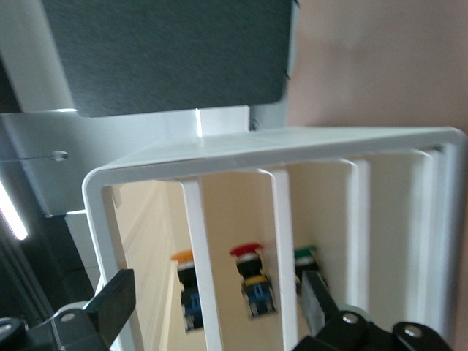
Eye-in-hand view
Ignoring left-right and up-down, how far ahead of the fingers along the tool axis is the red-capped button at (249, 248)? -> About 16.1 centimeters.
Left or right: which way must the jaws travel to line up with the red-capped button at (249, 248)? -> I'm going with right.
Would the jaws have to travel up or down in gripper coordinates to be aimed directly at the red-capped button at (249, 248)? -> Move the gripper down.
